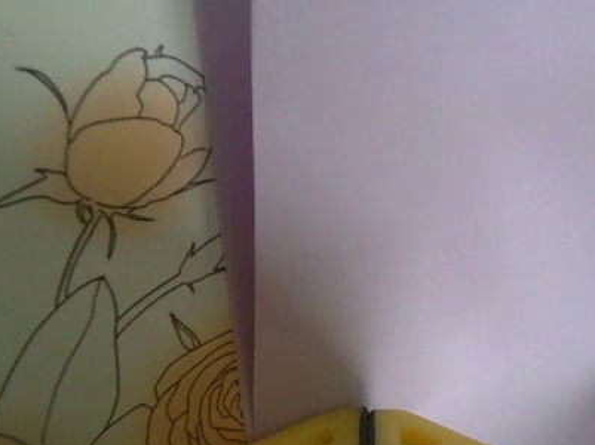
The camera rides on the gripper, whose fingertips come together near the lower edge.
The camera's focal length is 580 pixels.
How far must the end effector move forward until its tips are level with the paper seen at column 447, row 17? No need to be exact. Roughly 2 cm.
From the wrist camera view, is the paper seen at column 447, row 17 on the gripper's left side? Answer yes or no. no
